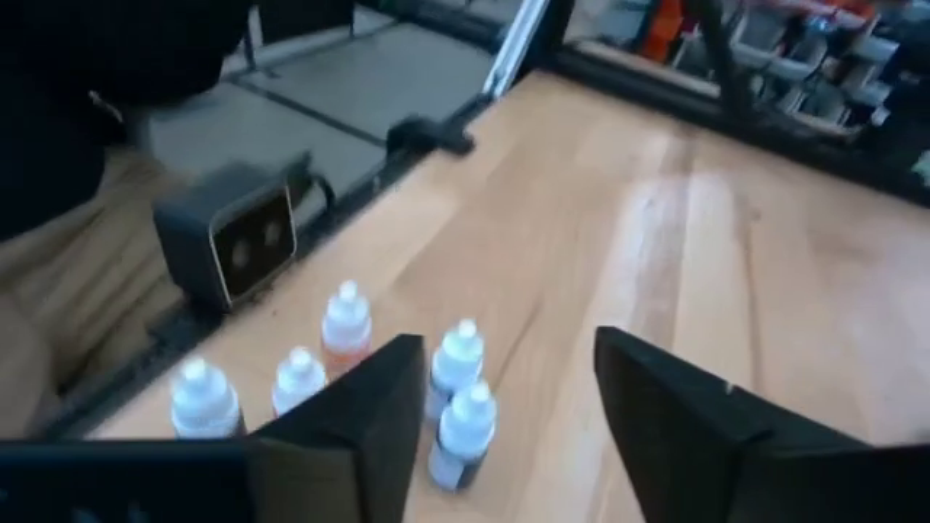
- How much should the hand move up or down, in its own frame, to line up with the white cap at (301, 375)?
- Down 0.9 inches
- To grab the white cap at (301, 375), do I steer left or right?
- Left
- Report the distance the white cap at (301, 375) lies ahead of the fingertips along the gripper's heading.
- 0.9 inches
